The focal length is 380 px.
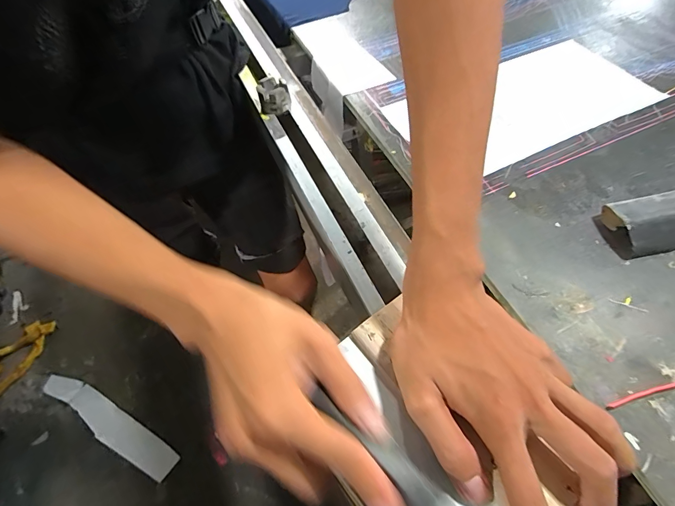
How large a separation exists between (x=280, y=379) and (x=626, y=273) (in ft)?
1.09

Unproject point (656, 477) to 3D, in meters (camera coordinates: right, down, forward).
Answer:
(0.224, 0.157, 0.252)

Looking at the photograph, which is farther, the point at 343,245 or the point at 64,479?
the point at 64,479

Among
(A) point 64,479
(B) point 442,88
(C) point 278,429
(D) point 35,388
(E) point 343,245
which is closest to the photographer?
(C) point 278,429

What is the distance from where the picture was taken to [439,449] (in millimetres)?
217

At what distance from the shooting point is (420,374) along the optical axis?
22.8 cm

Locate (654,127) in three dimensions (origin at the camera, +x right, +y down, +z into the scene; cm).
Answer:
(39.0, -15.3, 44.1)

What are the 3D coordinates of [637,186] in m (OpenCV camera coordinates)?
(0.324, -0.071, 0.388)

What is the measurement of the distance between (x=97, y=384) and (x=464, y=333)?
1.21m

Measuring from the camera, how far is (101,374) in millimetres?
1133

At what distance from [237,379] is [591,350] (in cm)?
28.2

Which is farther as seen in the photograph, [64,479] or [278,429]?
[64,479]

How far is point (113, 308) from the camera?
1.25 metres

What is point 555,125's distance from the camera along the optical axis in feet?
2.11

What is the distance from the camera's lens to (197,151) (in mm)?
513

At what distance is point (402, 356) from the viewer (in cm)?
24.3

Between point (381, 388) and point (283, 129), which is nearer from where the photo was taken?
point (381, 388)

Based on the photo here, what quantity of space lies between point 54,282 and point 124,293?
1328 mm

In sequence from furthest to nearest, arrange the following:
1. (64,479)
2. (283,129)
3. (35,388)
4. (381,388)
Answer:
1. (35,388)
2. (64,479)
3. (283,129)
4. (381,388)

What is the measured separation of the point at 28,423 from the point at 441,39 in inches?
56.22

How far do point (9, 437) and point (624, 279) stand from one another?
143.1cm

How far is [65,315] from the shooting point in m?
1.25

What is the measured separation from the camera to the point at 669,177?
1.289 feet
